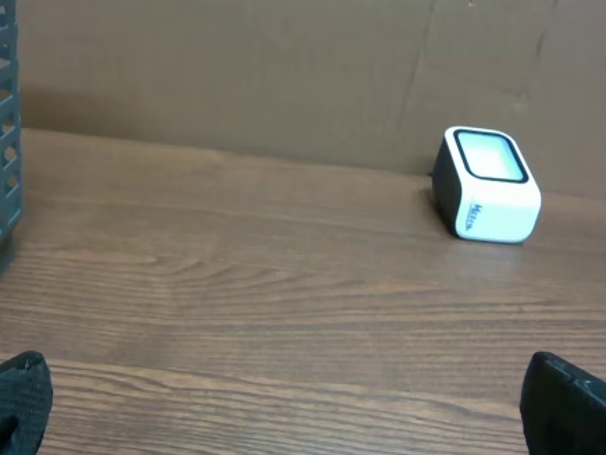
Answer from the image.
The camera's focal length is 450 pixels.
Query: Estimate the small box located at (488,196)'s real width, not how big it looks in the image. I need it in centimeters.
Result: 11.3
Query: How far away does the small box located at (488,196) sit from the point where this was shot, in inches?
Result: 18.4
